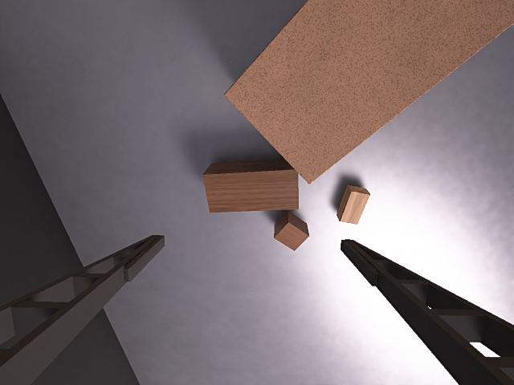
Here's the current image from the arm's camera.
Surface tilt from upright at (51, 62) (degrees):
90
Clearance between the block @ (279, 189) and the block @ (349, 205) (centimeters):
5.8
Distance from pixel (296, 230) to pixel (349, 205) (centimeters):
7.1
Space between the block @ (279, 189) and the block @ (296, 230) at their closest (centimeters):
2.4
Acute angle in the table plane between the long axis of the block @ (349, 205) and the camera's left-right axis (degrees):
80
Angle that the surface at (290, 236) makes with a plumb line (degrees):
90
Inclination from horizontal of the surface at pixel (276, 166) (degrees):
90
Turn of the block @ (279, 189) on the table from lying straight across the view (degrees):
5
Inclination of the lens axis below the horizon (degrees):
64
